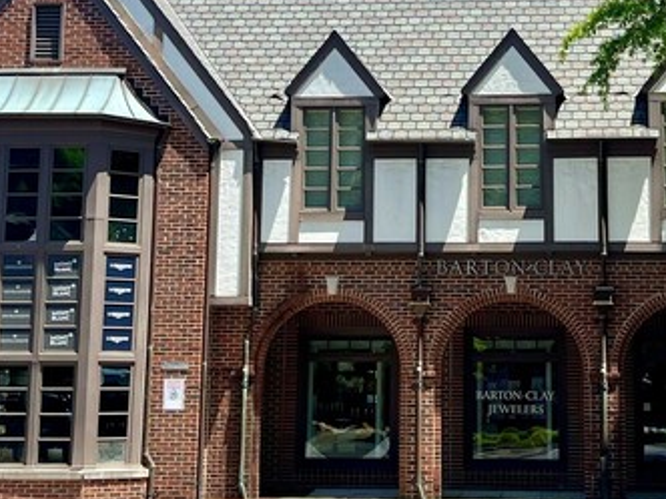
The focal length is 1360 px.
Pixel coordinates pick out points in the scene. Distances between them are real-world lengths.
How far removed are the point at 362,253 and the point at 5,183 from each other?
5.41 meters

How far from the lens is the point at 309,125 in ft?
70.8

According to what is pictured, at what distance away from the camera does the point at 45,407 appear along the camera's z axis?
20.3 metres

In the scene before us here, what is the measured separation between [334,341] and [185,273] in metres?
3.15

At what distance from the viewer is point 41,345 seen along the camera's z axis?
66.4ft

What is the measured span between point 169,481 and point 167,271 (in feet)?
10.1

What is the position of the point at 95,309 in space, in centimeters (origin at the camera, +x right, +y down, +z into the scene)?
(-345, 86, 2027)

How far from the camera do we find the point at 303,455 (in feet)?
73.7

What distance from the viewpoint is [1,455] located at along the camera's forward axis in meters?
20.2

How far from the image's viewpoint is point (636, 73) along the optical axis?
21.7 meters

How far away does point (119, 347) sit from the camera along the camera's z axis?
20488 millimetres

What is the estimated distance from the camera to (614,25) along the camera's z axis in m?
20.5

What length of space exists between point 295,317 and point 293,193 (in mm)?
2228

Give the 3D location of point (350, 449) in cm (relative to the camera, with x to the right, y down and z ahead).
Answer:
(29, 326, 2251)

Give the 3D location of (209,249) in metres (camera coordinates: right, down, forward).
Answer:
(-1.87, -0.01, 20.94)

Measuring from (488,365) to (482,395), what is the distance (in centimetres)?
49

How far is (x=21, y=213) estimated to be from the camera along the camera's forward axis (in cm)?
2051

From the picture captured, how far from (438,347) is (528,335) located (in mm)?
1946
